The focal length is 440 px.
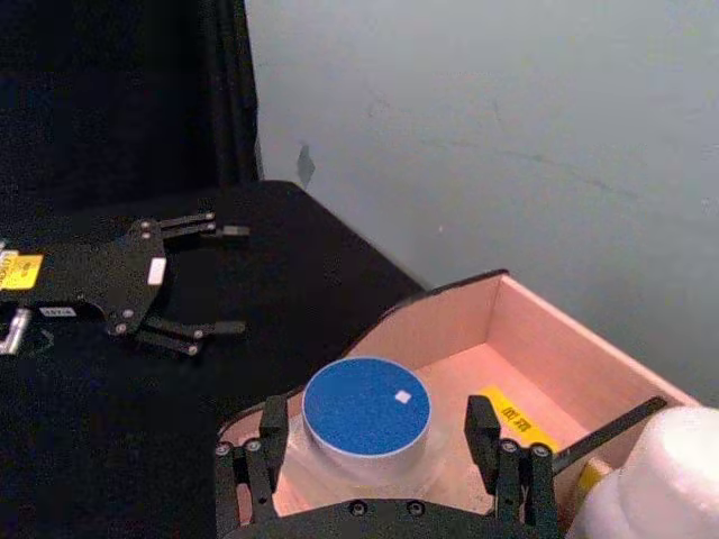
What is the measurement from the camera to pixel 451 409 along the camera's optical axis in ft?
0.830

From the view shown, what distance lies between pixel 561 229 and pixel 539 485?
0.842 ft

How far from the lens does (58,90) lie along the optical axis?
0.693 m

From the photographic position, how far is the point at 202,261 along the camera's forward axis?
54.5cm

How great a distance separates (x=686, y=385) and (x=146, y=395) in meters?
0.396

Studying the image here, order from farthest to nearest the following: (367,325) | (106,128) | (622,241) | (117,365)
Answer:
(106,128) → (367,325) → (117,365) → (622,241)

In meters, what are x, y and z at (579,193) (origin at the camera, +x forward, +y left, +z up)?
(0.317, -0.161, 0.055)

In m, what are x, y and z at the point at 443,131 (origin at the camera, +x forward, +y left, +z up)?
(0.423, -0.083, 0.132)

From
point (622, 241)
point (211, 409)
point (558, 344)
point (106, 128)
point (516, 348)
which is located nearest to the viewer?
point (558, 344)

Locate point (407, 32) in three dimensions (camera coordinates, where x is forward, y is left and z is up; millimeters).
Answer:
(428, -49, 232)

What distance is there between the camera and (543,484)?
4.88 inches

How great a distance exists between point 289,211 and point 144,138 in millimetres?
336

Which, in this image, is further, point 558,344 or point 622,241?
point 622,241

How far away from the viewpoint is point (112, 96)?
739 millimetres

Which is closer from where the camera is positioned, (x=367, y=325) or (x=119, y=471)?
(x=119, y=471)

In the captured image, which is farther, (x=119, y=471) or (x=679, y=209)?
(x=119, y=471)

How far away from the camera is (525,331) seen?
10.49 inches

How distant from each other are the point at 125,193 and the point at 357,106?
1.659 feet

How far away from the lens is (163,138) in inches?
31.90

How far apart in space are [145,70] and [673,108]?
2.558 ft

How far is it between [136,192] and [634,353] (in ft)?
2.681

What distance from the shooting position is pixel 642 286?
29.5 centimetres

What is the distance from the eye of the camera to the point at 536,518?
0.115m
